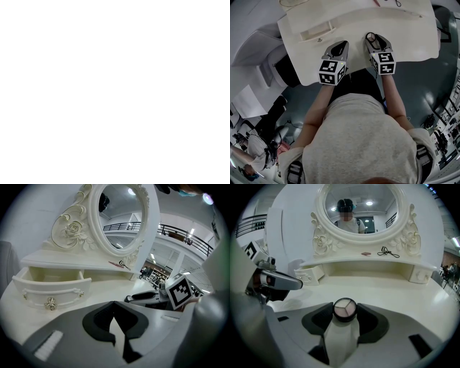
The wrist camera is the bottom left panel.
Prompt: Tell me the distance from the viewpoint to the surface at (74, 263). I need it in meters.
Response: About 0.121 meters.

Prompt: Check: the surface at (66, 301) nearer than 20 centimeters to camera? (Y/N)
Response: Y

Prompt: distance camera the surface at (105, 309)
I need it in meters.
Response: Close to 0.075 meters.

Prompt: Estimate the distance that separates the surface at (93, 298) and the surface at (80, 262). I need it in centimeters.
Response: I get 11.9 centimeters.

